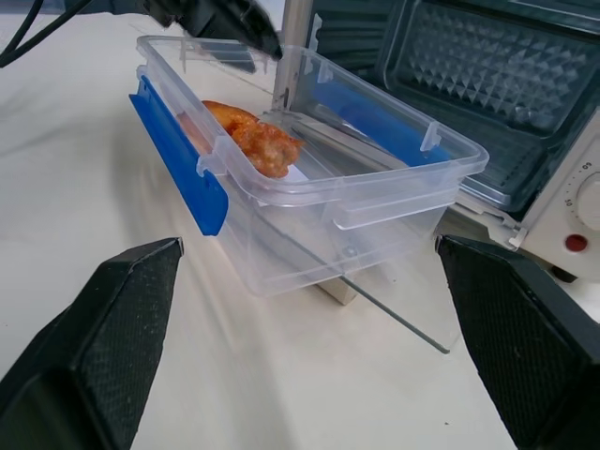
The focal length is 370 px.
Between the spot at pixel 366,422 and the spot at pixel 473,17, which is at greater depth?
spot at pixel 473,17

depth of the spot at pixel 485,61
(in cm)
41.9

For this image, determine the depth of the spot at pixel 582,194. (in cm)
23.8

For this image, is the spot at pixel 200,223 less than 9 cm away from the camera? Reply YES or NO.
NO.

